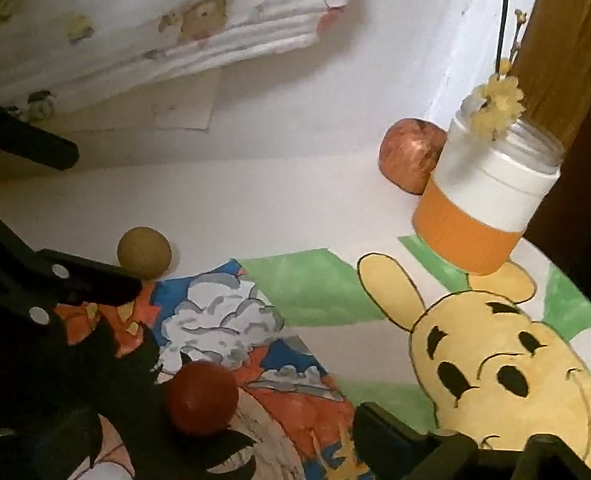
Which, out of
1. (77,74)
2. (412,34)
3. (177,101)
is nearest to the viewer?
(77,74)

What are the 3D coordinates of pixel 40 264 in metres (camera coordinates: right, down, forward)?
(-0.087, 0.007, 0.144)

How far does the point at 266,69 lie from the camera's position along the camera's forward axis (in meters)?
0.322

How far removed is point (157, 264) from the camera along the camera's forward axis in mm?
226

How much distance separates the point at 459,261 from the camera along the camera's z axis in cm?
31.1

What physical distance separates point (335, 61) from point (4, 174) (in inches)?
10.02

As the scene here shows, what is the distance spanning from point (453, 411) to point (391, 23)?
290 millimetres

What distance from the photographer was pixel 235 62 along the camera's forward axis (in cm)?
30.6

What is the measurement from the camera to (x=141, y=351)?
19.5cm

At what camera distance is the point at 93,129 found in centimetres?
28.1

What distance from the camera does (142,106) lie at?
0.291 meters

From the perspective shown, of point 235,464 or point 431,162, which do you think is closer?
point 235,464

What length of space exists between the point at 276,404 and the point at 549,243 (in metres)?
0.357

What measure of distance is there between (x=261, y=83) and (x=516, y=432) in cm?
28.1

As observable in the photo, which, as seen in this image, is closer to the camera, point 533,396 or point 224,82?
point 533,396

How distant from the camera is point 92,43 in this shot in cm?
22.5

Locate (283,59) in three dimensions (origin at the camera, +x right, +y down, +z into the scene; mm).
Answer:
(-6, -133, 323)

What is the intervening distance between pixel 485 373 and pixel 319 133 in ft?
0.750

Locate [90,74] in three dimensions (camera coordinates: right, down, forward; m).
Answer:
(-0.112, -0.098, 0.234)

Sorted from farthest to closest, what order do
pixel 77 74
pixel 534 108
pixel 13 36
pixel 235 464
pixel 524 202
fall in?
pixel 534 108 → pixel 524 202 → pixel 77 74 → pixel 13 36 → pixel 235 464

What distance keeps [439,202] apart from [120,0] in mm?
235

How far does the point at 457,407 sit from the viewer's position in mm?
218
